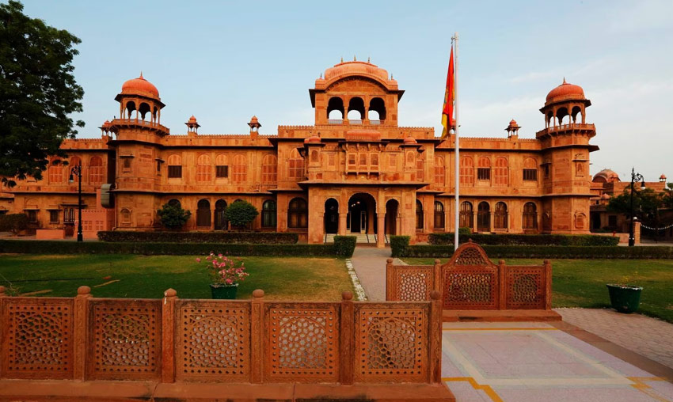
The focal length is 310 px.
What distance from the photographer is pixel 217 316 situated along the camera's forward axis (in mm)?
3764

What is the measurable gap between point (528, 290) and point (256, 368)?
6388mm

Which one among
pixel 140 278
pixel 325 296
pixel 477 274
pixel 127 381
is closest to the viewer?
pixel 127 381

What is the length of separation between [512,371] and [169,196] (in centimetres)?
2977

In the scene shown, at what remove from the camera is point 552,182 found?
92.0ft

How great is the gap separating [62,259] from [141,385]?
15.7 meters

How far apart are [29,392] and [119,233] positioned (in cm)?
1899

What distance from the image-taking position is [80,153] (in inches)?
1172

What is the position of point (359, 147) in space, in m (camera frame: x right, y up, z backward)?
(1.58, 3.74, -21.61)

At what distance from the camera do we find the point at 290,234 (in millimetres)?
19250

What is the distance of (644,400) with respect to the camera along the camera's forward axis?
3.92 m

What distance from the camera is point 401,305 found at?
12.6 feet

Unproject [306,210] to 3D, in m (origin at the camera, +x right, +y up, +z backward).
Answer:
(-2.66, -0.79, -26.97)

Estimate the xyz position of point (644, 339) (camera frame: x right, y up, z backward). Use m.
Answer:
(5.95, -2.68, -5.96)

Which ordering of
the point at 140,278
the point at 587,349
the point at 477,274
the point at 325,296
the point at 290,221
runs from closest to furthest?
the point at 587,349
the point at 477,274
the point at 325,296
the point at 140,278
the point at 290,221

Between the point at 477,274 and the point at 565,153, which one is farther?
the point at 565,153

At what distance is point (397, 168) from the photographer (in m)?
21.8

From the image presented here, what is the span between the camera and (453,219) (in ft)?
92.3

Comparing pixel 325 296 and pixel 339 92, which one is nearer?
pixel 325 296

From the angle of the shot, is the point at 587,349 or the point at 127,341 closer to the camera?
the point at 127,341

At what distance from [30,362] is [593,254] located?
22.3 m

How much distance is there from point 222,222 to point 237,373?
26470 millimetres

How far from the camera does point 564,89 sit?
27234mm
